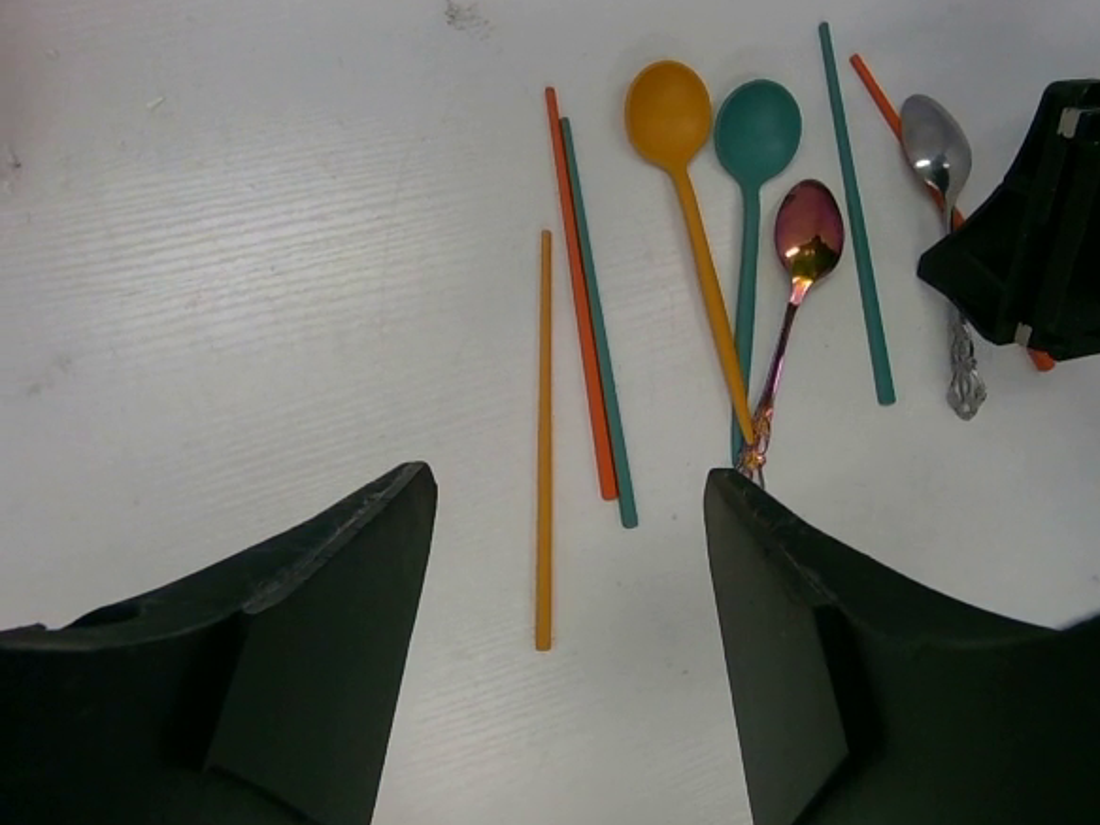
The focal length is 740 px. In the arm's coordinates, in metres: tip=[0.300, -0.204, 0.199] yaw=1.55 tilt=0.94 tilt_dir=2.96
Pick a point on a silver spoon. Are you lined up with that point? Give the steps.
Silver spoon: pixel (936, 148)
Going straight down, the gripper lands at: (499, 449)
Offset right in the picture ≈ 0.207 m
Offset up in the picture ≈ 0.145 m
Picture right, in the arm's axes = (cos(yaw), sin(yaw)) = (cos(1.55), sin(1.55)) = (0.021, 1.000)
Picture up, in the arm's axes = (-sin(yaw), cos(yaw)) = (-1.000, 0.021)
Move = offset right × picture right + offset up × picture up = 0.207 × (0.021, 1.000) + 0.145 × (-1.000, 0.021) = (-0.141, 0.210) m
Target = tip + move = (0.300, -0.204) + (-0.141, 0.210) = (0.159, 0.006) m
Distance to move = √((-0.141)² + 0.210²) = 0.253 m
Lined up (within 0.02 m)? 0.253 ≥ 0.02, so no
